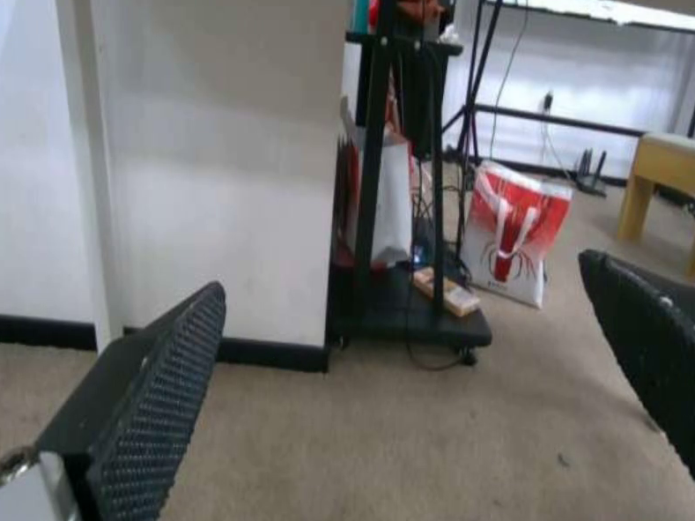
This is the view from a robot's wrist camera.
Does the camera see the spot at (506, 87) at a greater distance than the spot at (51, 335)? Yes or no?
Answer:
yes
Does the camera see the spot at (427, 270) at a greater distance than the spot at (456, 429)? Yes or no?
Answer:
yes
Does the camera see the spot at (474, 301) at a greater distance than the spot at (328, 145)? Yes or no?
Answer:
yes
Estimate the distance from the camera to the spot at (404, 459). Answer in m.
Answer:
about 0.817 m
